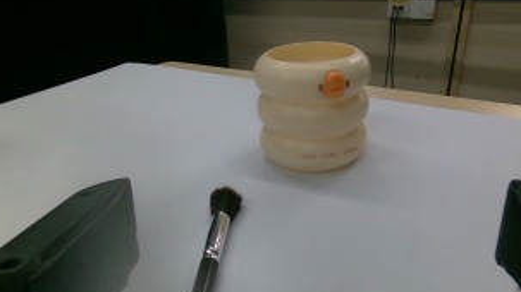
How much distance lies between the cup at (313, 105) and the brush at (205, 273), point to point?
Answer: 16.0cm
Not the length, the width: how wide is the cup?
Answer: 9.6cm
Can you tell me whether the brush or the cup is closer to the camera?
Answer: the brush
